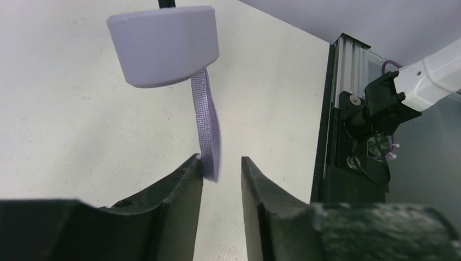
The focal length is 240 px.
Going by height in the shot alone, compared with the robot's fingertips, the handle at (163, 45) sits higher.
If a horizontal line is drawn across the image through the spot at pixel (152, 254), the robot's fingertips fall above it.
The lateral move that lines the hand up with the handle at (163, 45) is 0.02m left.
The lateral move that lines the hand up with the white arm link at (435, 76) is 0.30m right.
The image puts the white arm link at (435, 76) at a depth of 0.34m.
